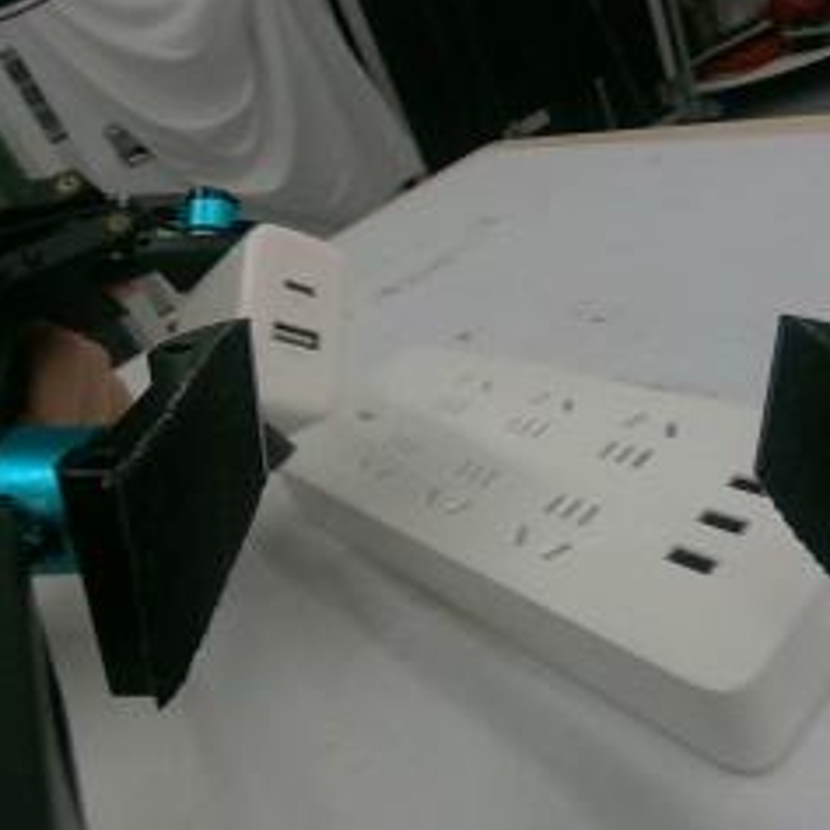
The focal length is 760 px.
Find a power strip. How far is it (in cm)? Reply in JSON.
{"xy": [541, 488], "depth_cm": 22.6}
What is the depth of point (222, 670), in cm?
25.9
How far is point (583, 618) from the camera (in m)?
0.181
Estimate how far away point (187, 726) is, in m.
0.243
